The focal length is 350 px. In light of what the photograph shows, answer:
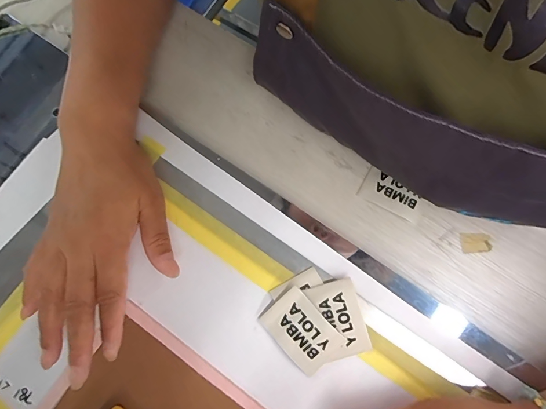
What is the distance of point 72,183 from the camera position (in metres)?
0.26

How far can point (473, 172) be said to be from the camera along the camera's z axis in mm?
207

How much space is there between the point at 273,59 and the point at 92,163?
0.15 metres

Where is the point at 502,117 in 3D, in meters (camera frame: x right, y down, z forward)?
(0.125, -0.047, 0.188)

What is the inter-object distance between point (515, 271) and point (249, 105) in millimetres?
278

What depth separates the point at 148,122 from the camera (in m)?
0.31

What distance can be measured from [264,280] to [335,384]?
94 millimetres

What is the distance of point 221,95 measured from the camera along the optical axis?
1.117 ft

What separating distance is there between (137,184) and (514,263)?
1.041 ft

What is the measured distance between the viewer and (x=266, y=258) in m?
0.28

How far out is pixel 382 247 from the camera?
0.31 metres

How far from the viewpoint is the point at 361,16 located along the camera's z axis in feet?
0.64

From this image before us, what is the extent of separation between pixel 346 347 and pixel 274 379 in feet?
0.20

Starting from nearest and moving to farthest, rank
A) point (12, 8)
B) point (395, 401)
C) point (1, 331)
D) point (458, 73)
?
point (458, 73), point (395, 401), point (1, 331), point (12, 8)

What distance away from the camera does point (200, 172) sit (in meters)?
0.30

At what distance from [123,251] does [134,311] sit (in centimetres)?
6.0

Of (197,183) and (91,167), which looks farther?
(197,183)

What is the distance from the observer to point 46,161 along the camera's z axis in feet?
1.02

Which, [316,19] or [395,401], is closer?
[316,19]

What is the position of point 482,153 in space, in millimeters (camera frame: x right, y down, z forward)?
(115, -28, 191)

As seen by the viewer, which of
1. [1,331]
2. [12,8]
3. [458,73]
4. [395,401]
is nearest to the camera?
[458,73]

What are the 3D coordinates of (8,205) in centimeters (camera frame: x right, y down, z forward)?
(-23.0, 0.1, 30.2)
